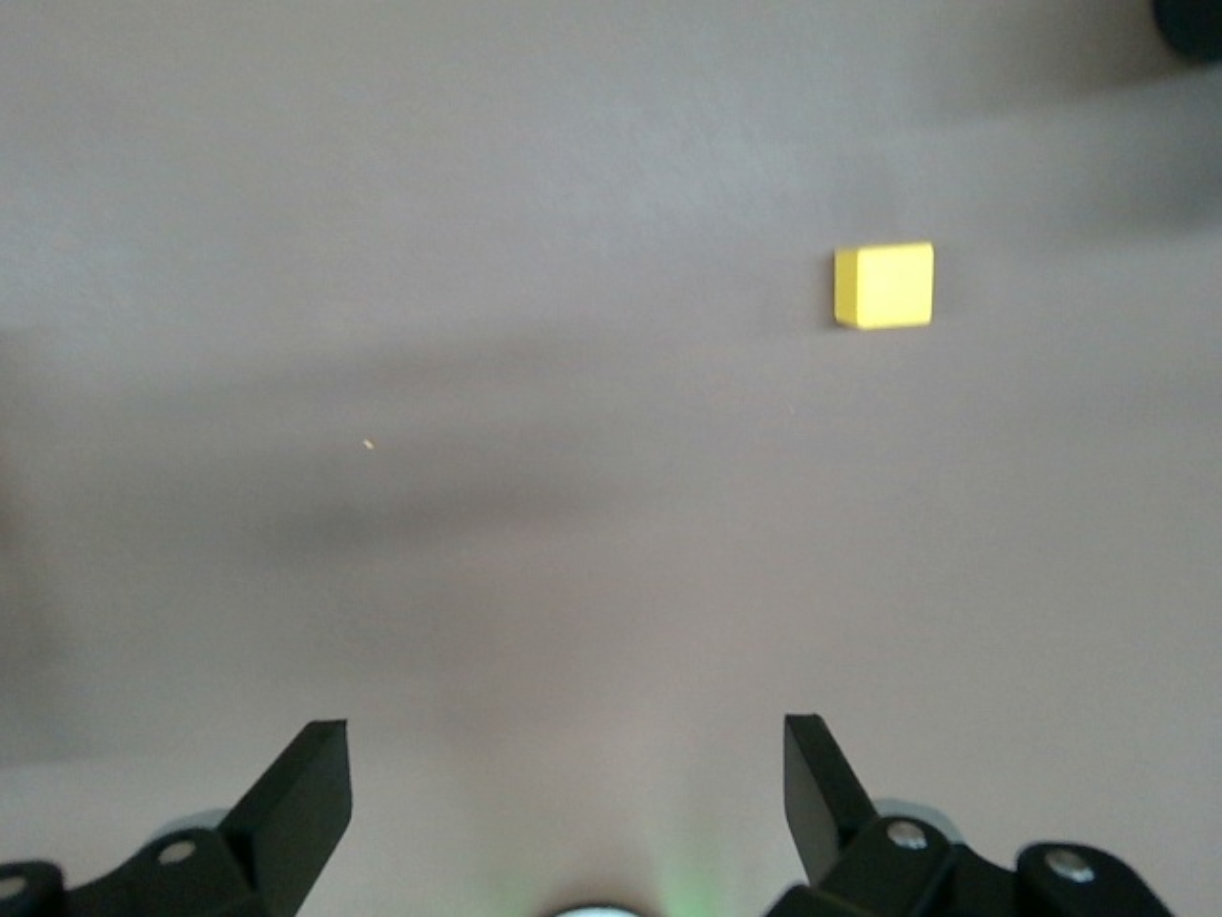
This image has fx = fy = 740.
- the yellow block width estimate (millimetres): 62
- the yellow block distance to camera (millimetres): 479
